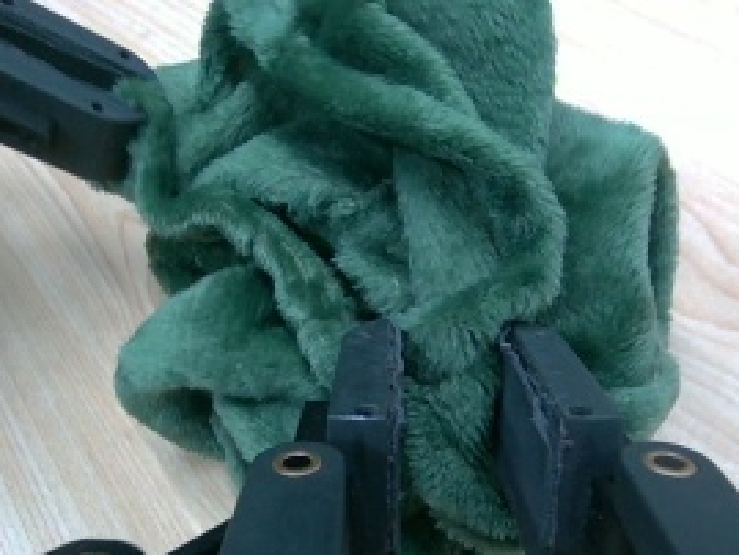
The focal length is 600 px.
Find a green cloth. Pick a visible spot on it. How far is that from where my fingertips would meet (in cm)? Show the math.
Where the fingertips would meet: at (441, 364), depth ≈ 11.2 cm
Green cloth: at (372, 179), depth ≈ 12.7 cm
Ahead = object depth - fingertip depth = 12.7 - 11.2 = 1.5 cm
Right of the fingertips ≈ -1.4 cm
Down from the fingertips ≈ -3.8 cm
Total distance = √(ahead² + right² + down²) = √(1.5² + (-1.4)² + (-3.8)²) = 4.3 cm
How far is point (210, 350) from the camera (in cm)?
12.4
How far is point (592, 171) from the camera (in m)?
0.107
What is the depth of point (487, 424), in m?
0.093
